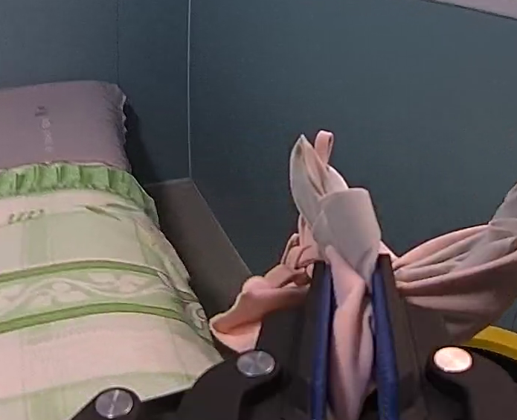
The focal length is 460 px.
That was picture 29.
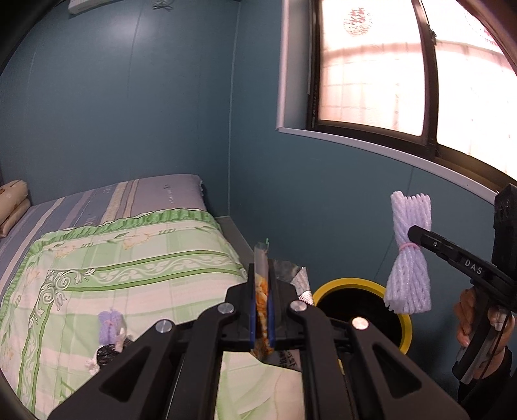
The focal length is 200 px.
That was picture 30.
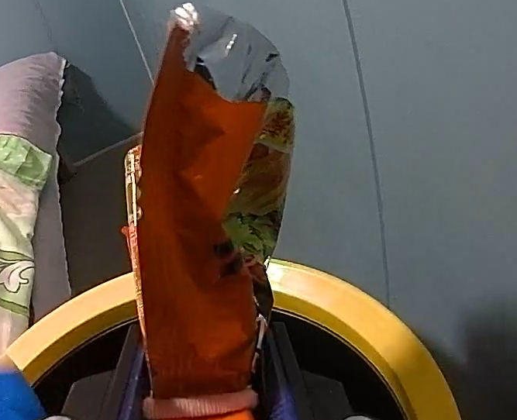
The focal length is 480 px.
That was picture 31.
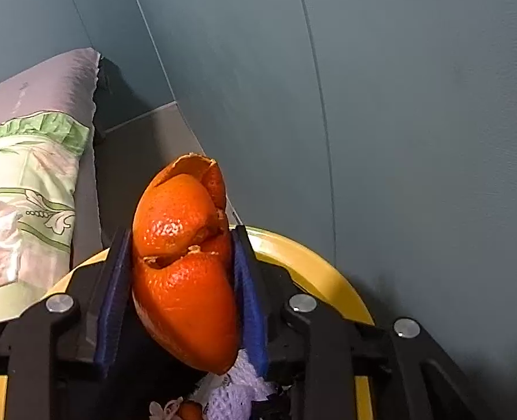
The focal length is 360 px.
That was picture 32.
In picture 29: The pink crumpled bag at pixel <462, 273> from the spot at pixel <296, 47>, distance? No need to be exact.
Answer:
32 inches
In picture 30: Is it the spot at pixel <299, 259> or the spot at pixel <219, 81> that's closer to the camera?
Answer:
the spot at pixel <299, 259>
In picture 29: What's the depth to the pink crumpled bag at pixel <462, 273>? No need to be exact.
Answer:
5 inches
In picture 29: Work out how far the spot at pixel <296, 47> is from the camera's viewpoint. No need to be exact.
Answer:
34 inches
